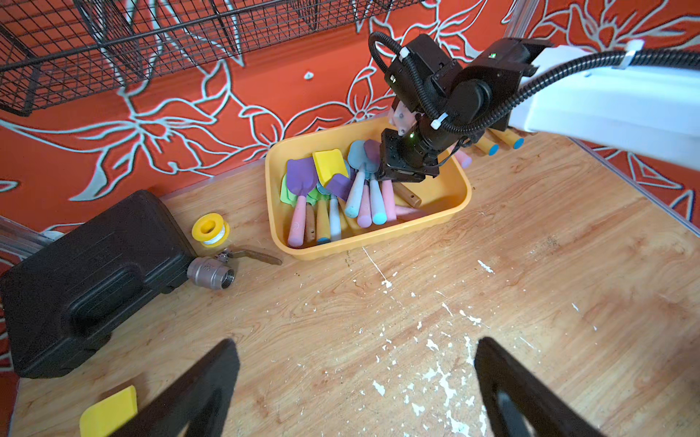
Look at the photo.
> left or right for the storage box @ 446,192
Right for the storage box @ 446,192.
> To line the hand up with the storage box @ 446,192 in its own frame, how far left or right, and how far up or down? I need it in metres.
0.19 m right / 0.10 m down.
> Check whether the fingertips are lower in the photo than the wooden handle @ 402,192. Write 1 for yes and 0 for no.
1.
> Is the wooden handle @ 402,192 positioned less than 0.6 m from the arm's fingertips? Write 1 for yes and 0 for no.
1
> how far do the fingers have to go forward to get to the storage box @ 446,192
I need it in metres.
Roughly 0.40 m.
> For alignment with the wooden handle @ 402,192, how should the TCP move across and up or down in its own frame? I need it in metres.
0.10 m right / 0.10 m down.
